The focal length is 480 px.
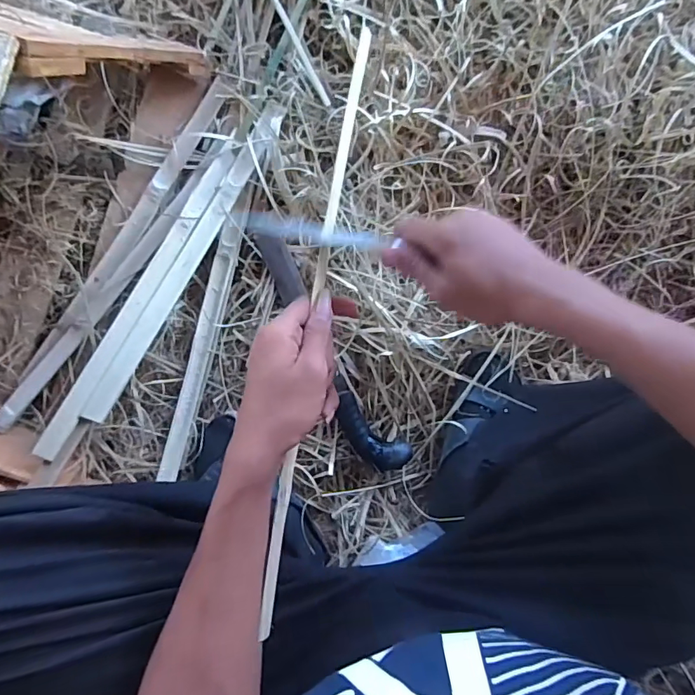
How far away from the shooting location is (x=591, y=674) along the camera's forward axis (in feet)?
0.834

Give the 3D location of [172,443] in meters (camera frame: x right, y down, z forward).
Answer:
(-0.236, 0.129, 0.645)

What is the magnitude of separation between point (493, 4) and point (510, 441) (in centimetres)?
54.6

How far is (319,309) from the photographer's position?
369mm

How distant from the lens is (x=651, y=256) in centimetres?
60.1

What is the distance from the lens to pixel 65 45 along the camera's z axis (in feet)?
1.349

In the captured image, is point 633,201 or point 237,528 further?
point 633,201

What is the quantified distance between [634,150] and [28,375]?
0.836 metres

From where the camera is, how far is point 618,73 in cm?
58.5

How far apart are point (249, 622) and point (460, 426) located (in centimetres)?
36.7

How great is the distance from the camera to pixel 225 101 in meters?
0.669

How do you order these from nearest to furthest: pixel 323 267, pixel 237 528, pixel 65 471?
pixel 237 528 → pixel 323 267 → pixel 65 471

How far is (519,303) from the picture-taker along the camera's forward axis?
0.337 meters

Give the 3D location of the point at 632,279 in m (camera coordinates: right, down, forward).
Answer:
(0.366, -0.088, 0.614)

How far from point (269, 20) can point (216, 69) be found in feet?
0.337

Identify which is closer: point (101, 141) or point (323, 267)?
point (323, 267)

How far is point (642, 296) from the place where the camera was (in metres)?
0.622

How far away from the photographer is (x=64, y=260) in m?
0.649

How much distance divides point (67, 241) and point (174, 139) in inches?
7.96

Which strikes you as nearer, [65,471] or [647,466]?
[647,466]

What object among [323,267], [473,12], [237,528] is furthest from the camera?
[473,12]

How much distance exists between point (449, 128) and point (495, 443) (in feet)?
1.321

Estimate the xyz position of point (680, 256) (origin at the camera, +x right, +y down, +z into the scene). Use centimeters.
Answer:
(42.5, -11.5, 60.9)
